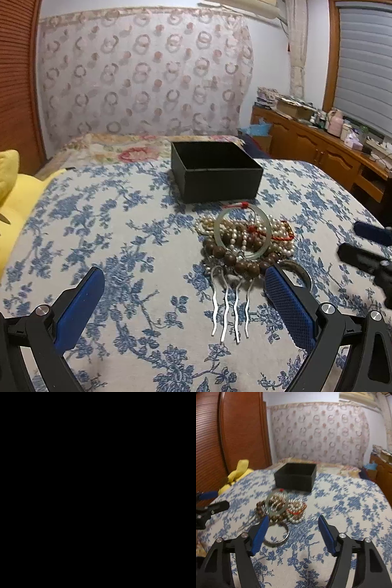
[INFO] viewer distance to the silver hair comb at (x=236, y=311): 6.6 inches
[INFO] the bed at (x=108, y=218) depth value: 10.3 inches
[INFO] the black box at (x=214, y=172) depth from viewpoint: 11.2 inches
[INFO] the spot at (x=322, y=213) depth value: 12.6 inches
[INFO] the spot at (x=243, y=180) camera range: 12.0 inches
